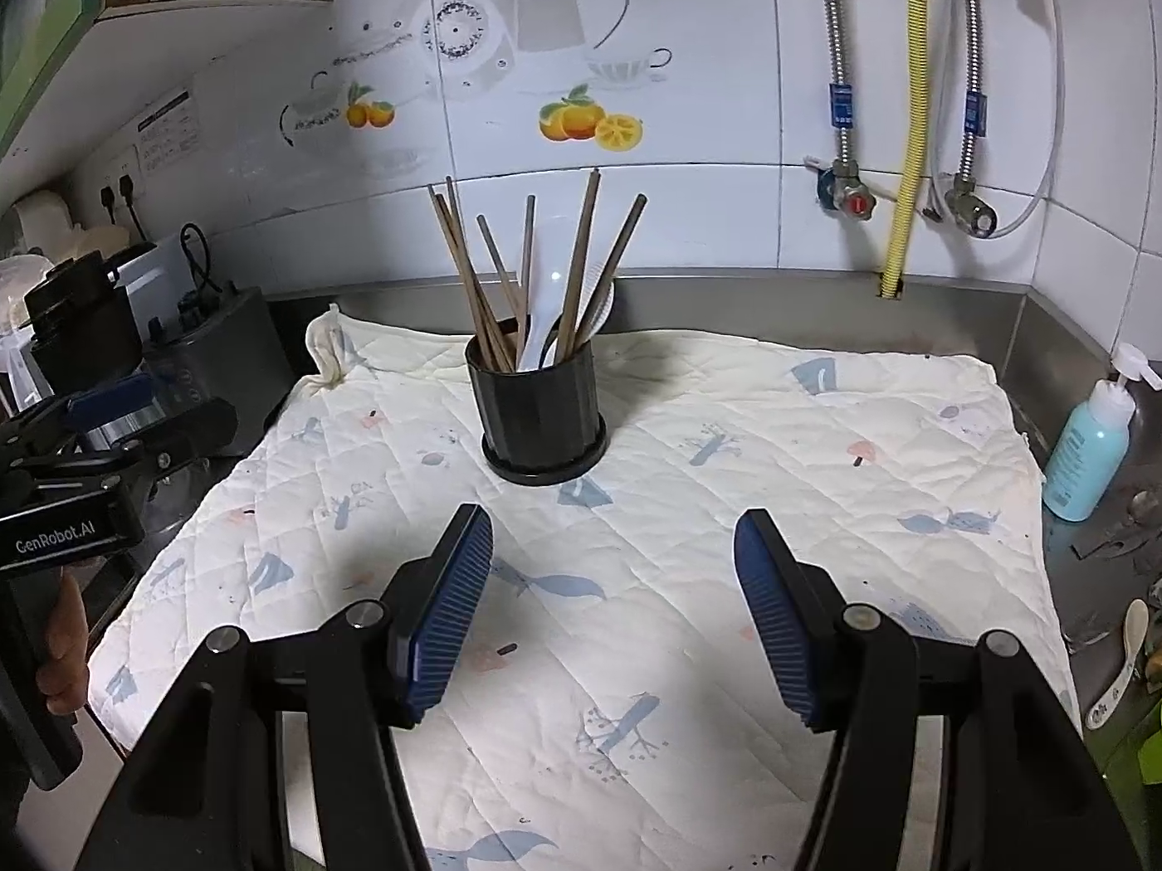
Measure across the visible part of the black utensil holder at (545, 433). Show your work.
True size ≈ 9.6 cm
Opposite edges: (480, 417), (596, 397)
Size in the image = √((596 - 480)² + (417 - 397)²) = 118 px
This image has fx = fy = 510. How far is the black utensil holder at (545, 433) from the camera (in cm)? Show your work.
Distance from the camera = focal length × true size / size in the image = 510 × 9.6 / 118 = 41.5 cm
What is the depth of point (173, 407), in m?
0.43
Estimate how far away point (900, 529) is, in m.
0.33
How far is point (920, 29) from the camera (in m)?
0.29
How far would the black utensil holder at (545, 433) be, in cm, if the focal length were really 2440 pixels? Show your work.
Distance from the camera = focal length × true size / size in the image = 2440 × 9.6 / 118 = 198.5 cm
